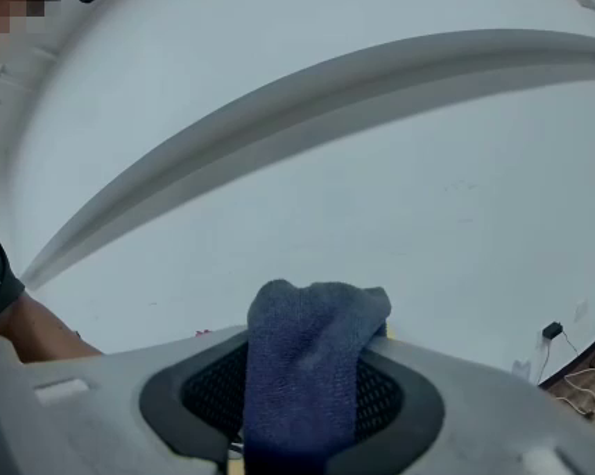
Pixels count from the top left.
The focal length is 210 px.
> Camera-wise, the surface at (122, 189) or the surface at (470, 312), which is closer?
The surface at (470, 312).
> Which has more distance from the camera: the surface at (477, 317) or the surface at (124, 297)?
The surface at (124, 297).
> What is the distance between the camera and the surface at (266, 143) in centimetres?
61.9 cm.
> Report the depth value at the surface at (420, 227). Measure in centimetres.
56.1 cm.
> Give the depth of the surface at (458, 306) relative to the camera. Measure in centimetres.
56.0 cm.
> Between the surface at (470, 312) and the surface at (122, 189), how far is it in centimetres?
134.8 cm.
